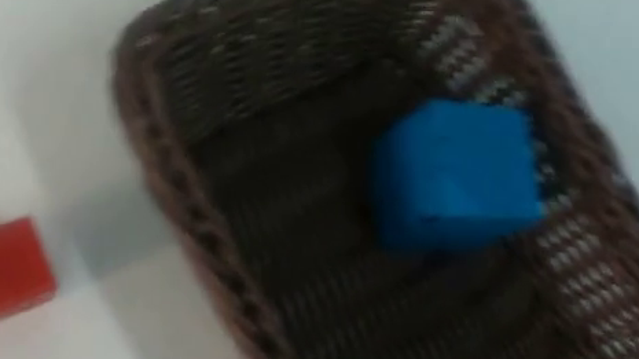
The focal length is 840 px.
- Would a ruler show the small blue cube as wider than 100 millimetres?
(A) No
(B) Yes
- (A) No
- What's the distance to the small blue cube from the camera position?
(A) 145 millimetres
(B) 219 millimetres
(C) 97 millimetres
(D) 329 millimetres
- (D) 329 millimetres
